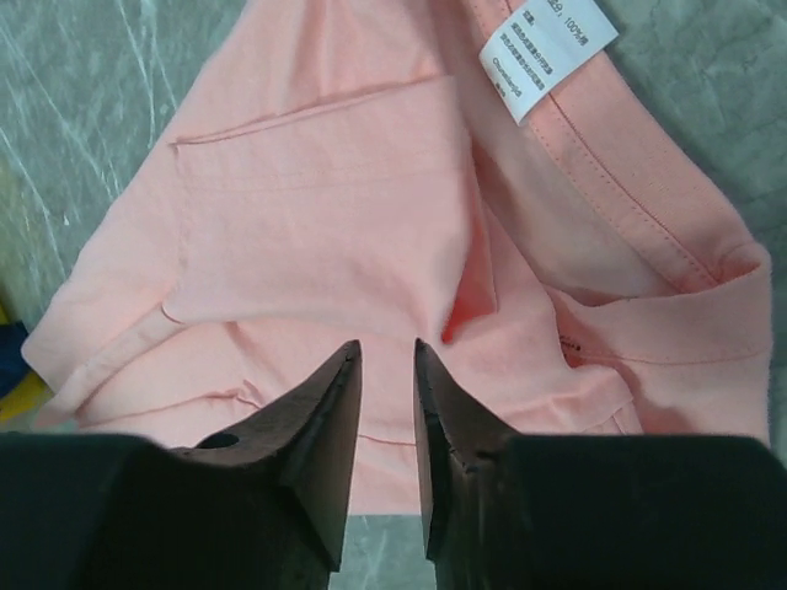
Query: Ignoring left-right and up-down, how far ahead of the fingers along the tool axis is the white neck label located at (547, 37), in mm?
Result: Still 62 mm.
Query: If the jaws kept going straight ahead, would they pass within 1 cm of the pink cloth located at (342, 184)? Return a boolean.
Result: False
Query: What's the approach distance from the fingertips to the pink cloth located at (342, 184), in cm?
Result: 7.9 cm.
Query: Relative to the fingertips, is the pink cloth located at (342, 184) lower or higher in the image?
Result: In the image, the pink cloth located at (342, 184) appears higher than the fingertips.
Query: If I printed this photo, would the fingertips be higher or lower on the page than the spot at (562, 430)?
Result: The fingertips are higher in the photo.
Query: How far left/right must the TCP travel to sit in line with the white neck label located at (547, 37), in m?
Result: About 0.046 m to the right, I think.
